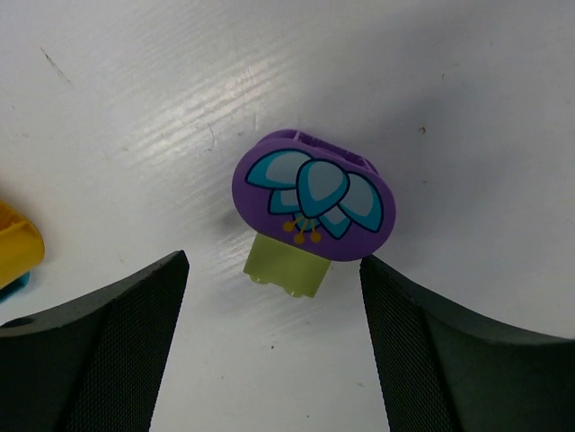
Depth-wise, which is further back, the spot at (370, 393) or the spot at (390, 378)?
The spot at (370, 393)
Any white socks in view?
No
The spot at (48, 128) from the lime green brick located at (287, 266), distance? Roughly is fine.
13 cm
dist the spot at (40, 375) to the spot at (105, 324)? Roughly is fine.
2 cm
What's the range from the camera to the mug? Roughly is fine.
I don't see a mug.
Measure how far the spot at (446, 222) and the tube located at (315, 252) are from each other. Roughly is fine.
I can't spot any tube.
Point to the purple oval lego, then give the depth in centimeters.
(315, 193), 13 cm
